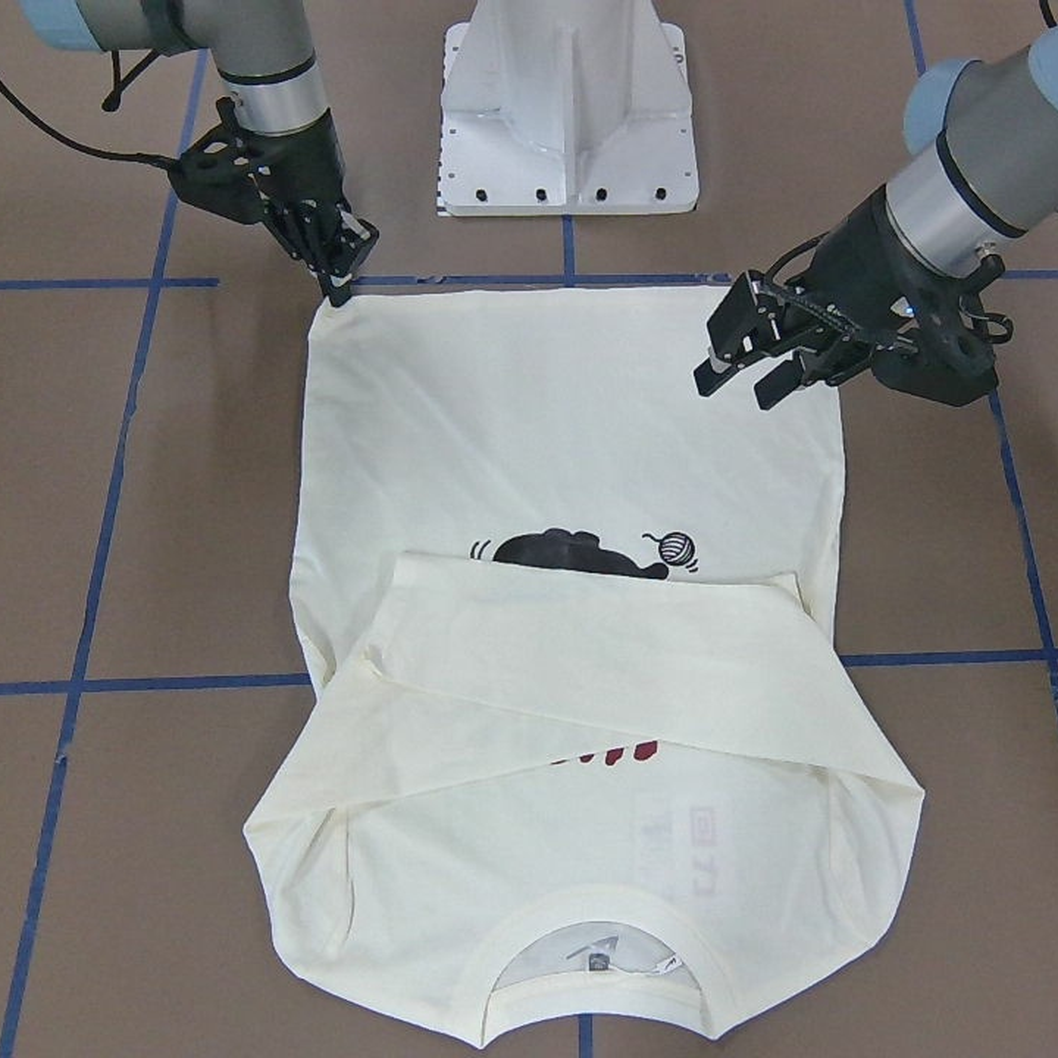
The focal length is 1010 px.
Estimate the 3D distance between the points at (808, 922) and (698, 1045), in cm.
11.8
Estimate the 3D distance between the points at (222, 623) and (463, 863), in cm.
28.6
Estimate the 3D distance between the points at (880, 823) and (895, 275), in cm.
41.8
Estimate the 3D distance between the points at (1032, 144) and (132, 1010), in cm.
79.8
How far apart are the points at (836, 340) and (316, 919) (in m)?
0.552
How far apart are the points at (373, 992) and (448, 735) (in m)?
0.190
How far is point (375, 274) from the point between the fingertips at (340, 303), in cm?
5.0
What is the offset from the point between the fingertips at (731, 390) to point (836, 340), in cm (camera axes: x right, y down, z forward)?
6.4, -2.4, -6.4
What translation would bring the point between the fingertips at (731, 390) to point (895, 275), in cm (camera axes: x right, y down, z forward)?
8.4, -4.6, -13.9
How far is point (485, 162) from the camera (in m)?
1.038
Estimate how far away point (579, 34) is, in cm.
91.6
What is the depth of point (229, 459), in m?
0.897
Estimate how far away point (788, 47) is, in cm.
114.0
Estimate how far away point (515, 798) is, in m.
0.785
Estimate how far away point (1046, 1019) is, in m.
0.733
